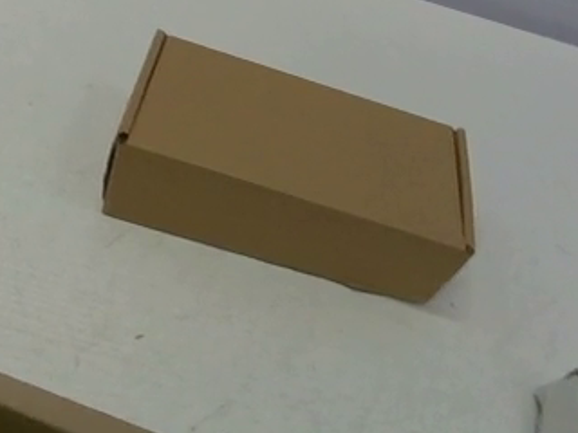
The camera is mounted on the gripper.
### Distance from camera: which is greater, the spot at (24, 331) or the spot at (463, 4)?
The spot at (463, 4) lies farther out.

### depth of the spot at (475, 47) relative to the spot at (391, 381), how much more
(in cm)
The gap is 22.5 centimetres.

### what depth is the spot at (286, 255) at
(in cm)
That's 36.7 centimetres.

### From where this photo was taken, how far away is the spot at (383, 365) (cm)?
I'd estimate 35.8 centimetres.

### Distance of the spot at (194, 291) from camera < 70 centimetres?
Yes

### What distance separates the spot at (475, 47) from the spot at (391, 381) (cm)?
Roughly 32.4 centimetres in a straight line.

